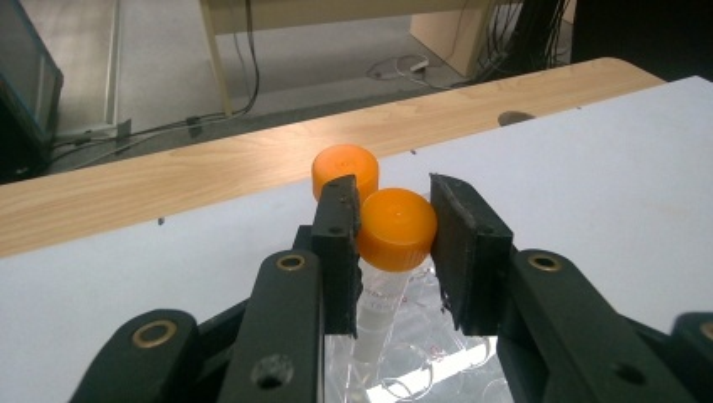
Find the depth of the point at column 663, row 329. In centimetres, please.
Maybe 21.0 centimetres.
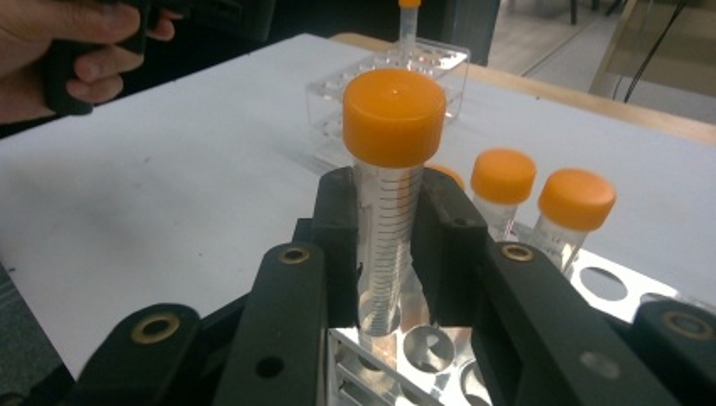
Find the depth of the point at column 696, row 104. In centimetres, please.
Maybe 185.1 centimetres.
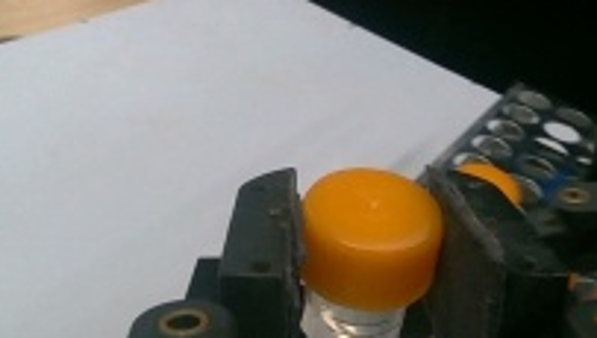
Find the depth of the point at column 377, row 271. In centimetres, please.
Maybe 9.2 centimetres.
